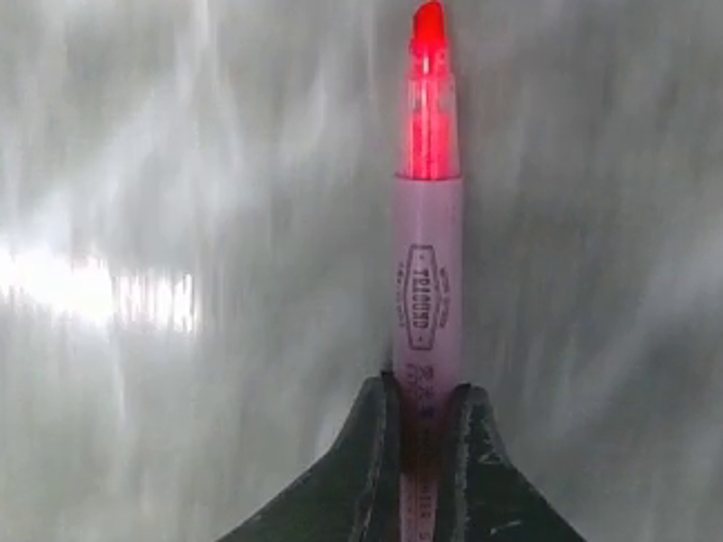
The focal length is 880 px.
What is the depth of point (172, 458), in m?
0.154
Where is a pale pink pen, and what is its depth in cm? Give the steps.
Pixel: (427, 181)
Opposite edges: (396, 296), (460, 296)
Span in pixels = 460 - 396 = 64 px
Physical span ≈ 1.0 cm
Depth = focal length × physical span / span in pixels = 880 × 1.0 / 64 = 13.8 cm
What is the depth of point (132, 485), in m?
0.155
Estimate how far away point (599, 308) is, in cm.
15.5
